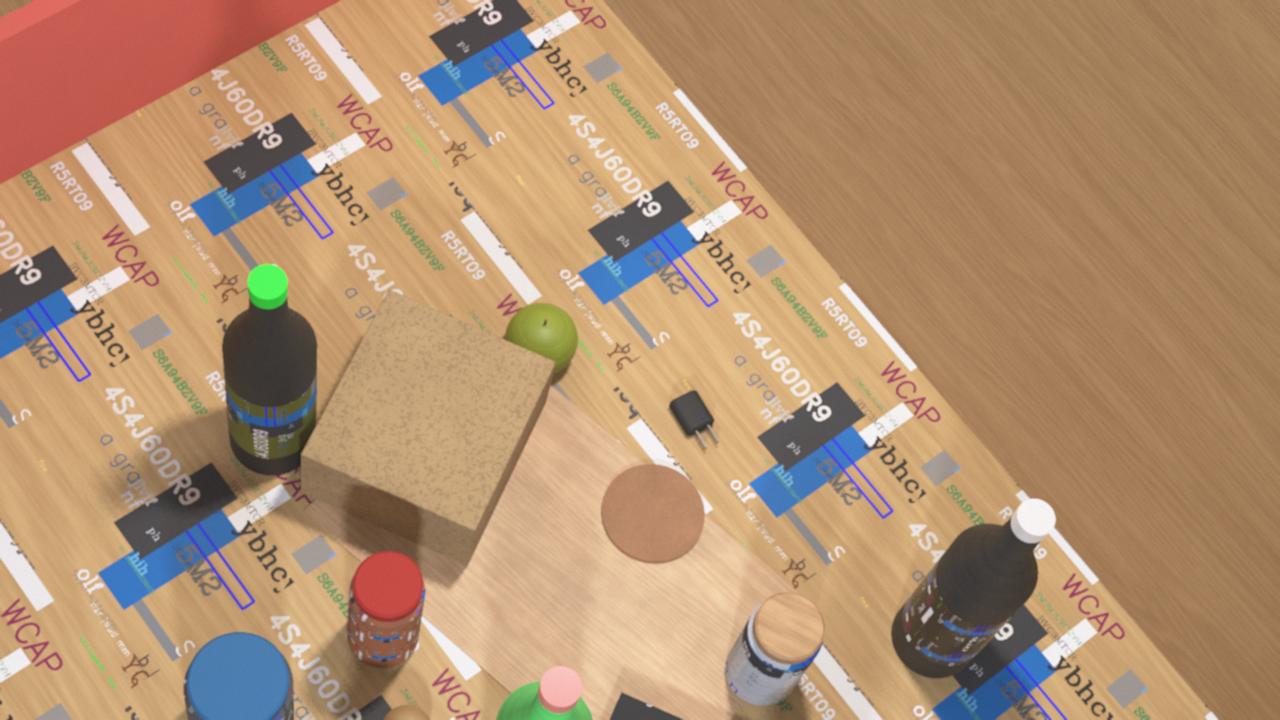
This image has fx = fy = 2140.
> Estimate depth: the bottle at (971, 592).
roughly 5.6 feet
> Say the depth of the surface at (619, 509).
roughly 6.3 feet
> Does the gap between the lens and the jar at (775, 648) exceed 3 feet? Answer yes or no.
yes
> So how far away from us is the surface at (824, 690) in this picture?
roughly 6.1 feet
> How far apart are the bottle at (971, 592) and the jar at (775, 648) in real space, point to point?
roughly 0.5 feet
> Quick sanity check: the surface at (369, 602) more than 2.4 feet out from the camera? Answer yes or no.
yes
